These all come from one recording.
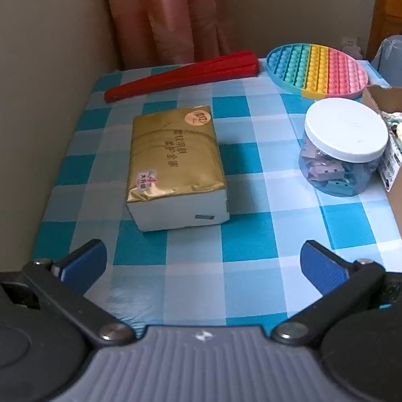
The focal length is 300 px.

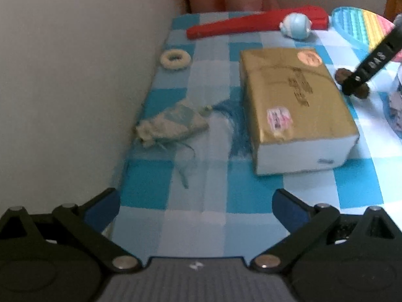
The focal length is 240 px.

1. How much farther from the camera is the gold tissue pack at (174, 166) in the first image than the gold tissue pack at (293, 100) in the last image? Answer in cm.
8.9 centimetres
